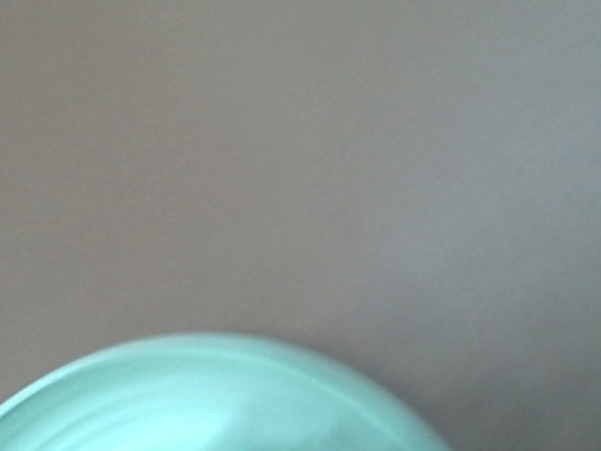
1. Which is nearer in depth, the spot at pixel (461, 69) or the spot at pixel (45, 299)?
the spot at pixel (45, 299)
2. Which of the spot at pixel (0, 213) and the spot at pixel (50, 443) is at the greater distance from the camera?
the spot at pixel (0, 213)
3. What depth would a depth sensor at the camera report for the spot at pixel (191, 223)?
25.0cm
4. What is the direct line distance between the spot at pixel (592, 66) and the spot at pixel (50, 443)?
26.9cm
5. How far off is the spot at pixel (592, 66) from whoever took this picture?
28.6cm
